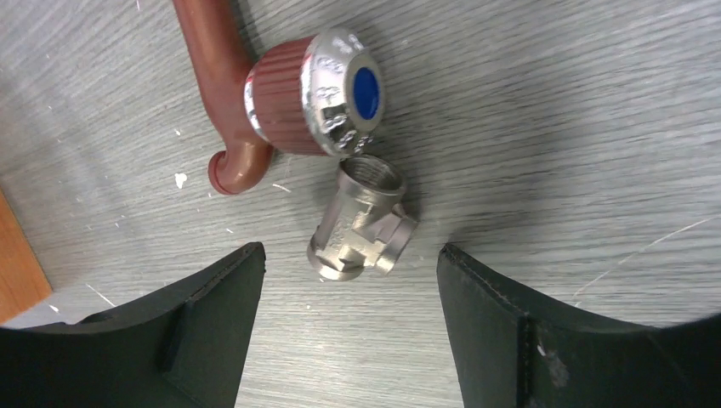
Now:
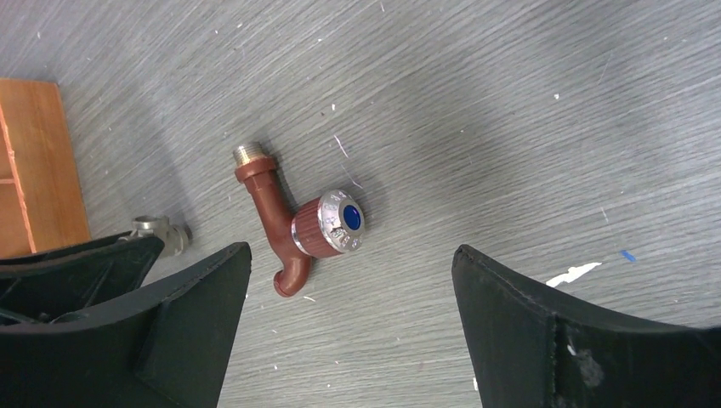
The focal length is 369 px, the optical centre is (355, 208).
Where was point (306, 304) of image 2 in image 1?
[276, 196]
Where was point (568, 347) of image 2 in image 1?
on the gripper
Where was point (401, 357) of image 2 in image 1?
[422, 283]
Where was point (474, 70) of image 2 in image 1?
out of view
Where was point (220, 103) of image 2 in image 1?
out of view
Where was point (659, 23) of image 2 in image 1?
out of view
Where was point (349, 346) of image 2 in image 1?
hidden
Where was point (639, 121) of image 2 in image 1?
out of view
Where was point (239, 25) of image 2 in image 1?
out of view
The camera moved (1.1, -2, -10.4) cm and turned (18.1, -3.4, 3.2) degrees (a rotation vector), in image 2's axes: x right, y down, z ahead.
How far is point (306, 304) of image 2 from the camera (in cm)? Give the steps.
In image 1: (276, 196)
Lens distortion: small
Without the rotation = (276, 196) rotated by (-18.1, 3.4, -3.2) degrees = (299, 319)
Disparity in y = 319 - 304 = 15 px
Pixels from centre = 319 - 208 = 111 px
Depth = (focal length * move down - pixels from centre * move ahead) / disparity = (369 * (-2) - 111 * (-10.4)) / 15 = (-738 - (-1154.4)) / 15 = 416.4 / 15 = 27.8 cm
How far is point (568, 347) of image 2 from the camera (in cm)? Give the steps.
In image 1: it moves with the camera, so can't triangulate
Estimated depth ~ 6.8 cm
